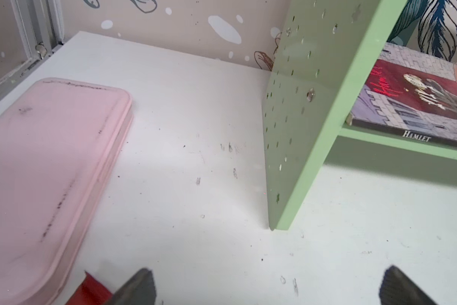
<question>depth from camera for the pink case at (11, 187)
I need it in centimetres.</question>
<answer>17.0 centimeters</answer>
<question>depth from camera for the pink-and-red book at (456, 108)
I need it in centimetres.</question>
<answer>21.0 centimeters</answer>
<question>How far should you strafe to line up with the pink case at (11, 187) in centimetres?</question>
<answer>17.0 centimeters left</answer>
<question>For the pink-and-red book at (456, 108), what's the left/right correction for the gripper in centimetres?</question>
<answer>15.6 centimeters right</answer>
